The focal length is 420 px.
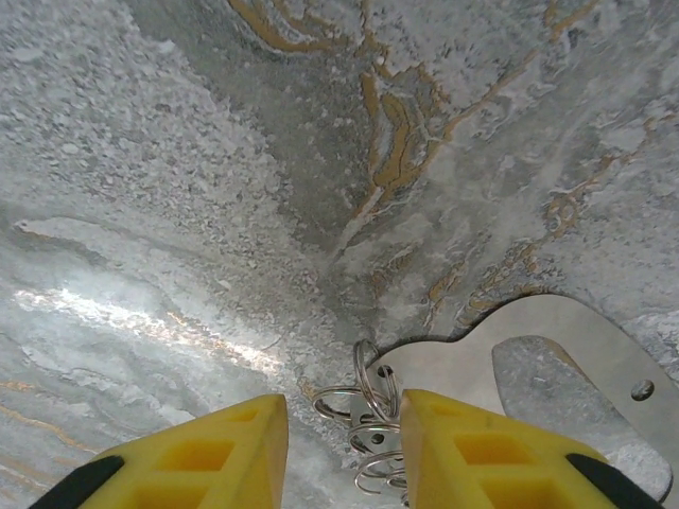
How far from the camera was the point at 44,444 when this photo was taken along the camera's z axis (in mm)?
122

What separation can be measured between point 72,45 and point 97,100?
0.012 metres

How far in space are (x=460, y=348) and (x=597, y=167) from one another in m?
0.062

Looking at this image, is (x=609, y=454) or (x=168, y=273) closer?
(x=168, y=273)

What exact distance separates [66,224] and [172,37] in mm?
52

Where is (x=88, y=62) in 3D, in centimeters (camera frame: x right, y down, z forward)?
(-5.6, -4.3, 9.1)

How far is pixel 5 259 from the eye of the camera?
103mm

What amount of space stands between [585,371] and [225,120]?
5.16 inches

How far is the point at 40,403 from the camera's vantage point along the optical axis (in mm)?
118

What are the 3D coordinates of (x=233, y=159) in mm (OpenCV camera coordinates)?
(-26, -23, 101)

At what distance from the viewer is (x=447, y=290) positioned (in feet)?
0.387

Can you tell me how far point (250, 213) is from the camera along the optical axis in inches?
4.15

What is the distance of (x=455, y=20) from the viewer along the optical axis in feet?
0.312

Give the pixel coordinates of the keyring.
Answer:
(476, 354)

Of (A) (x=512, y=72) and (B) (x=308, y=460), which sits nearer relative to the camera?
(A) (x=512, y=72)

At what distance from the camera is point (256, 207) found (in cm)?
10.5

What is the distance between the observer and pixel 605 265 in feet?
0.394
